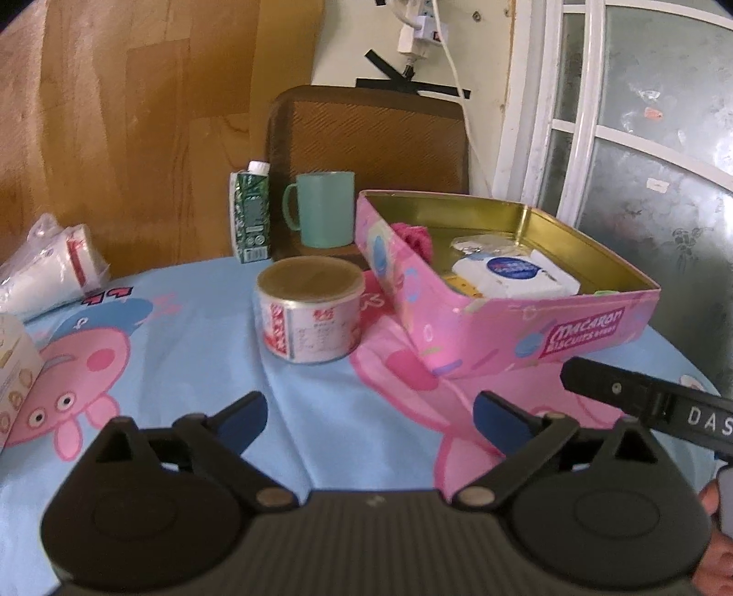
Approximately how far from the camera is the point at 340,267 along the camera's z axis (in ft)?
0.922

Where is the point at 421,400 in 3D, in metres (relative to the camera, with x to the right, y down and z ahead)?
(0.031, 0.058, 0.220)

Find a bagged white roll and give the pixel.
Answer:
(46, 266)

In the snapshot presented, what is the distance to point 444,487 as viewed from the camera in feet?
0.573

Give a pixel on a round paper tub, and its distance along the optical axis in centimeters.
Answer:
(309,312), 23.2 centimeters

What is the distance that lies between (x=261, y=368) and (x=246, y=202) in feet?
0.817

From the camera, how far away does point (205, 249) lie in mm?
455

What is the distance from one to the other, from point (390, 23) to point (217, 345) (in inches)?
20.95

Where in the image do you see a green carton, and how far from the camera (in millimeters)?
[249, 217], 406 millimeters

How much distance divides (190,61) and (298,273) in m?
0.347

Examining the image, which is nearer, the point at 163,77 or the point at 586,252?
the point at 163,77

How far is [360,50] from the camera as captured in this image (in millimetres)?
411

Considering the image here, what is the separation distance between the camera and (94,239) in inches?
14.13

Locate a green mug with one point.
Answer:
(323, 209)

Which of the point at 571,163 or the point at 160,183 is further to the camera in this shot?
the point at 571,163

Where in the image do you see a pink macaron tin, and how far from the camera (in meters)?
(582, 330), 0.269 meters

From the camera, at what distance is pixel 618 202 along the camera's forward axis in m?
0.449

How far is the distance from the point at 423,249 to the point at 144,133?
0.402 m

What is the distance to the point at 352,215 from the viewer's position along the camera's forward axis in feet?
1.484

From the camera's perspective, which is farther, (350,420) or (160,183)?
(160,183)

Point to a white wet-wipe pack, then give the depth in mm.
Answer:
(509, 274), 301 mm

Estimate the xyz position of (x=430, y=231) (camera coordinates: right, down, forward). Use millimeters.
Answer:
(86, -126, 514)

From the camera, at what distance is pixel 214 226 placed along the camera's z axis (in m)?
0.449
